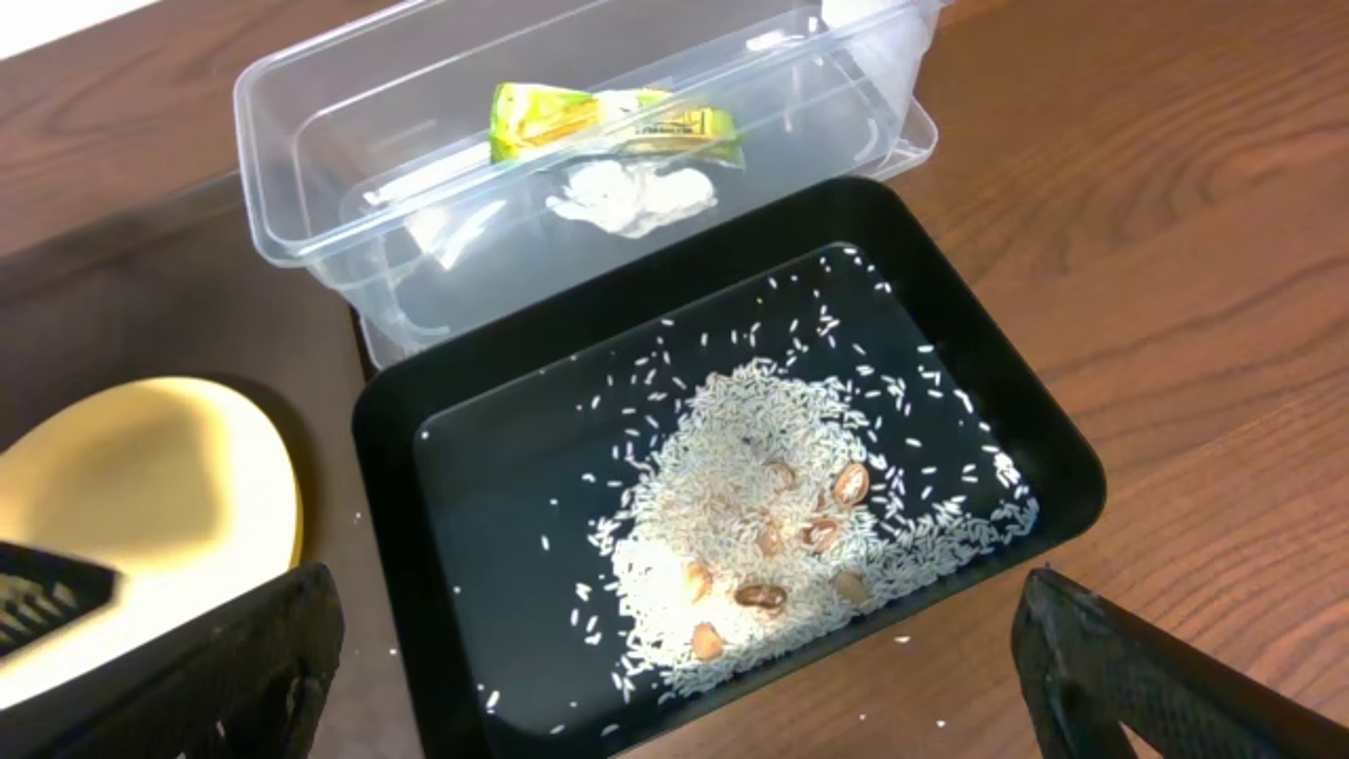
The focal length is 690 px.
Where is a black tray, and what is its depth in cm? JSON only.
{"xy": [479, 443], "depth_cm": 32.7}
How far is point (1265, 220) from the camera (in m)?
0.325
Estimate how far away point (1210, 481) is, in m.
0.277
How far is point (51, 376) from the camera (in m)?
0.379
